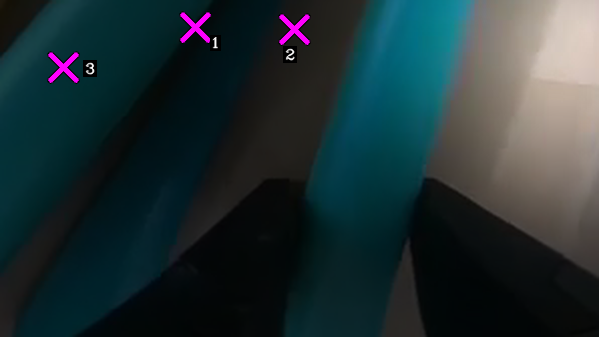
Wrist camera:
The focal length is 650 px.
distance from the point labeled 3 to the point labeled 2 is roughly three centimetres
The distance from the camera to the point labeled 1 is nine centimetres.
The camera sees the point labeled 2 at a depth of nine centimetres.
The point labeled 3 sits seven centimetres from the camera.
